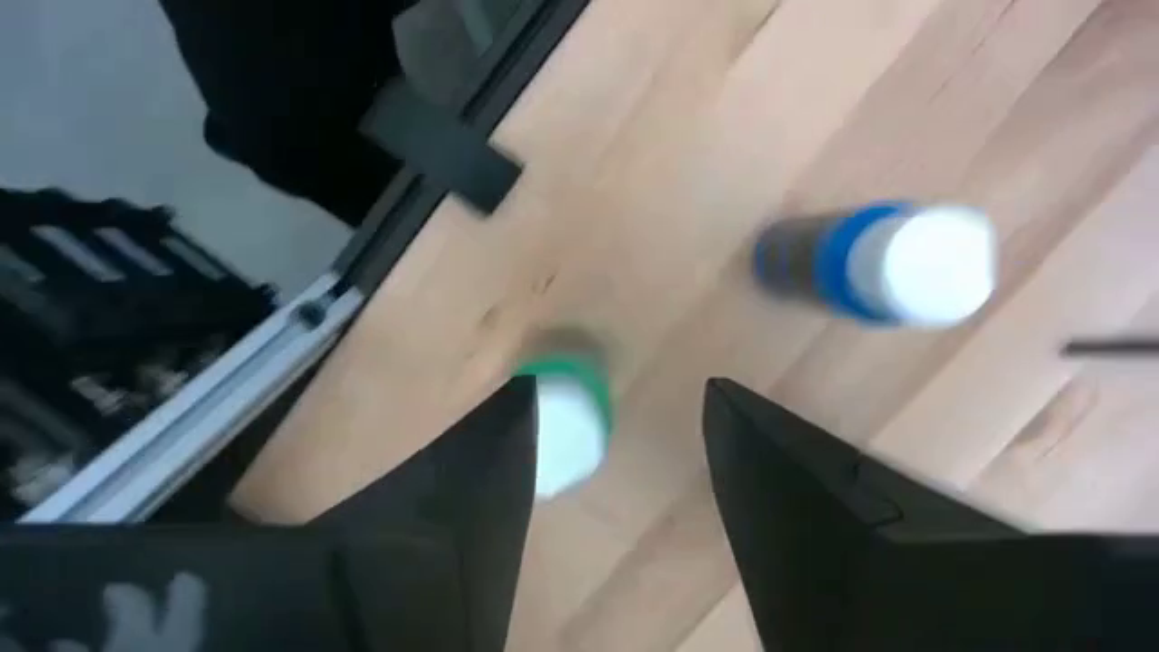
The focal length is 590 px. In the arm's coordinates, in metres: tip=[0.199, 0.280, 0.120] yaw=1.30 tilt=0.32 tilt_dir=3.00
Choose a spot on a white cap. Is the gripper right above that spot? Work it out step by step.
White cap: pixel (565, 426)
Going straight down, the gripper lands at: (615, 361)
Gap right in the image ≈ -0.014 m
Gap up in the image ≈ -0.006 m
Image right, in the arm's axes = (cos(yaw), sin(yaw)) = (cos(1.30), sin(1.30)) = (0.267, 0.964)
Image up, in the arm's axes = (-sin(yaw), cos(yaw)) = (-0.964, 0.267)
Move = gap right × image right + gap up × image up = -0.014 × (0.267, 0.964) + (-0.006) × (-0.964, 0.267) = (0.002, -0.015) m
Goal = tip + move = (0.199, 0.280) + (0.002, -0.015) = (0.201, 0.265) m
Distance to move = √(0.002² + (-0.015)²) = 0.015 m
Lined up (within 0.02 m)? 0.015 < 0.02, so yes
